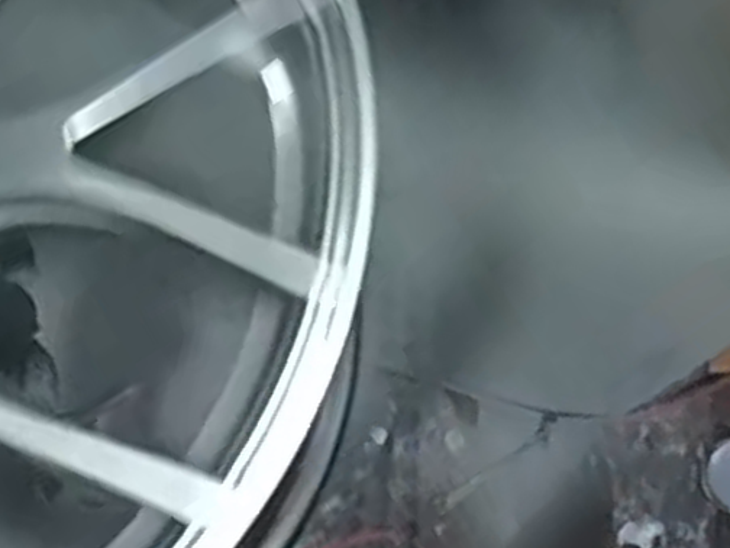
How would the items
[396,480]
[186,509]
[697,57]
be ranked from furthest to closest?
[697,57] → [396,480] → [186,509]

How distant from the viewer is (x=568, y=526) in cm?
145.8

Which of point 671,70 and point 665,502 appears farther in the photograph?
point 671,70

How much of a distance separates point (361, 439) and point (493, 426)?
180 millimetres

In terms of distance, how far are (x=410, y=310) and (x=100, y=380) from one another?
429mm

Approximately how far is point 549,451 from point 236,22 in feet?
3.558

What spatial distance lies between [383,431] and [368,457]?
4.1 cm

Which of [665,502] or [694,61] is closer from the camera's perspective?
[665,502]

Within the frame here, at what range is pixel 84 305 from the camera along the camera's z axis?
1271 mm

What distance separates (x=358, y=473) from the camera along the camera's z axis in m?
1.439

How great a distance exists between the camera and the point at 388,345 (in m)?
1.476

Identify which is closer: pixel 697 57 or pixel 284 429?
pixel 284 429

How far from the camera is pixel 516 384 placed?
1536mm

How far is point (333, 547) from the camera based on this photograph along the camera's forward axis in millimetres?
1413

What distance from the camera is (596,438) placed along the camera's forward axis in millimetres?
1478

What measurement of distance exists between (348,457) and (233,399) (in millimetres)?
993

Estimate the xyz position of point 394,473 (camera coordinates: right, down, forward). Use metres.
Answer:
(0.038, 0.259, 1.450)

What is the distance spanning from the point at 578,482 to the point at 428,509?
0.203m

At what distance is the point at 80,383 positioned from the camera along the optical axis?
1.281 m

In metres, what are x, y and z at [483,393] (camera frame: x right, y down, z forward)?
(0.157, 0.159, 1.489)

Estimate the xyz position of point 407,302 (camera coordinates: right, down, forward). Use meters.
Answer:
(0.057, 0.038, 1.499)

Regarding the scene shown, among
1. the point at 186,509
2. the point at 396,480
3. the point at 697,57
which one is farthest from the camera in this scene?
the point at 697,57

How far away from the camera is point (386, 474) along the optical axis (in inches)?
56.93
